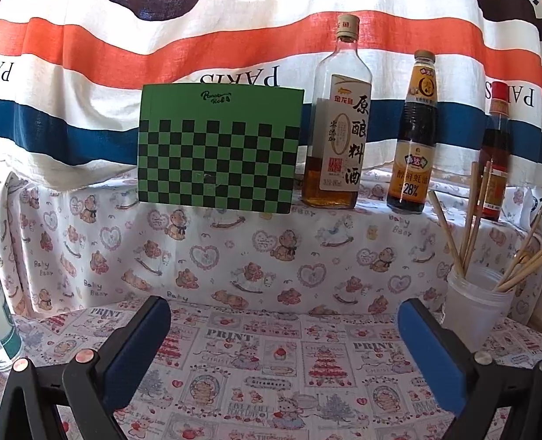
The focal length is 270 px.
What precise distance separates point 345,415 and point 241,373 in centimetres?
11.0

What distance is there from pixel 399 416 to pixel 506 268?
36.1cm

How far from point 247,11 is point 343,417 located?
0.484m

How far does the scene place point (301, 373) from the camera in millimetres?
246

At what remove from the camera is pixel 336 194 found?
325mm

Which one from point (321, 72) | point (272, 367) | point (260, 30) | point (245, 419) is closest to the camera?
point (245, 419)

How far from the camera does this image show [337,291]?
340 millimetres

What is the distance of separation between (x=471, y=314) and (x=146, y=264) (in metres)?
0.409

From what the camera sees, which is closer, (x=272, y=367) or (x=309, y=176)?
(x=272, y=367)

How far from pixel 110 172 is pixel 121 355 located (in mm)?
357

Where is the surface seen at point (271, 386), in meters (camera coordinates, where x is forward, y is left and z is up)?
(0.225, 0.001, -0.161)

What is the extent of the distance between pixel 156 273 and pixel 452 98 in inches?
18.97

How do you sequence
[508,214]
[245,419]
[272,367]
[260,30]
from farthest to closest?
[508,214], [260,30], [272,367], [245,419]

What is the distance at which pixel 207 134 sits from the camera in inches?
10.26

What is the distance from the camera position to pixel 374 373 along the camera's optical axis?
24.3cm

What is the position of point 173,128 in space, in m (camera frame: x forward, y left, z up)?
(0.258, 0.103, 0.096)

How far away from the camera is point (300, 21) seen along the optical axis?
31.6cm

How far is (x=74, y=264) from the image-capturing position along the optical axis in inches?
12.50

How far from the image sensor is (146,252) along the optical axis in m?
0.322

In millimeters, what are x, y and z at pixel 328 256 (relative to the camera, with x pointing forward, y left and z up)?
(328, -71, -45)

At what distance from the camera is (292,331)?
0.314 meters

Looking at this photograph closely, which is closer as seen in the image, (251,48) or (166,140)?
(166,140)
